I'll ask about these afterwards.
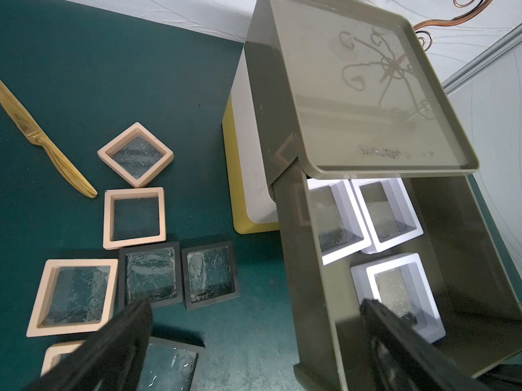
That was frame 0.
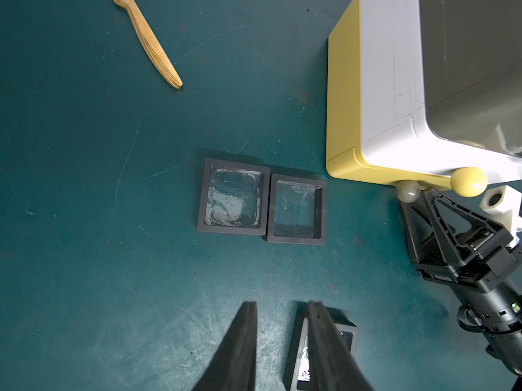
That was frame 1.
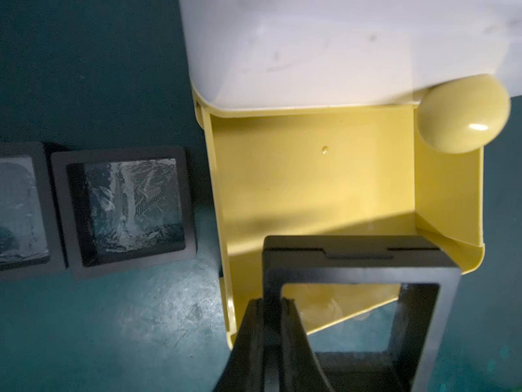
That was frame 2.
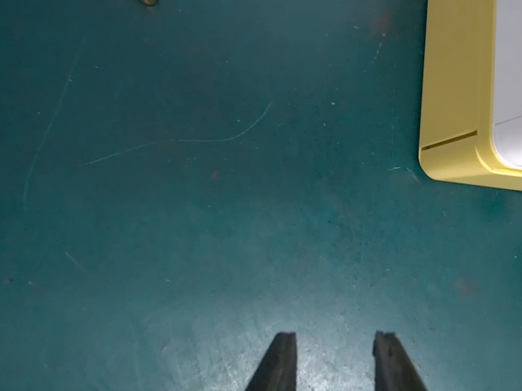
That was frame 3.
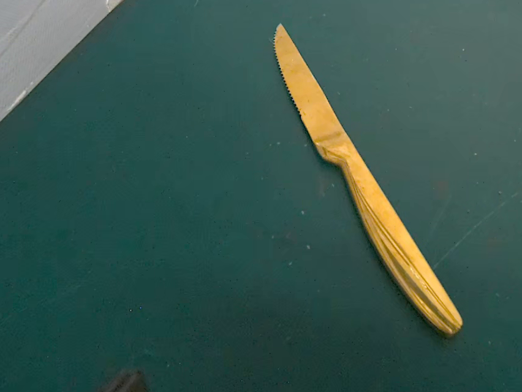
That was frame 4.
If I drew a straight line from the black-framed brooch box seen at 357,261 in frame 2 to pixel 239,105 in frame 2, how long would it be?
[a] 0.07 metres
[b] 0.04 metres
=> a
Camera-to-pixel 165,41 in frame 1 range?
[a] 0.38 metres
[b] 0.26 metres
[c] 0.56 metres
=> b
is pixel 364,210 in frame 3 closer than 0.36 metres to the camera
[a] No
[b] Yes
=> b
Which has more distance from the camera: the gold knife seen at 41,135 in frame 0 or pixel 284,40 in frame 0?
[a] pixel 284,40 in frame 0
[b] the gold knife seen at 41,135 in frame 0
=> b
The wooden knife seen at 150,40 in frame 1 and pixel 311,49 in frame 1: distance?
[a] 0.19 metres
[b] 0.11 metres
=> a
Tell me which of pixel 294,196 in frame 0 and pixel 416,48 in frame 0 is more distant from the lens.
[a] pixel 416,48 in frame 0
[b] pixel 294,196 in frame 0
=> a
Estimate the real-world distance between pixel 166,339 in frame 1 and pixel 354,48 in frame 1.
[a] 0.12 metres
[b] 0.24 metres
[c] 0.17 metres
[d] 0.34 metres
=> d
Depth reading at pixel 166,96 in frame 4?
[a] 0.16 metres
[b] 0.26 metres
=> b
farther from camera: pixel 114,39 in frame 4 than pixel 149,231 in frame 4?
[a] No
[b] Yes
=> b
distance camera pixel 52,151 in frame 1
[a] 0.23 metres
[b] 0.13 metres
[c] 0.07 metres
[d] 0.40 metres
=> a
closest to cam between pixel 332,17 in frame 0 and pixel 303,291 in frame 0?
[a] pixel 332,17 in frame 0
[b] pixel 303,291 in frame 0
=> b
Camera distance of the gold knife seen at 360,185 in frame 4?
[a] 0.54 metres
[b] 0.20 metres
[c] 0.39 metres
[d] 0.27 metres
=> b
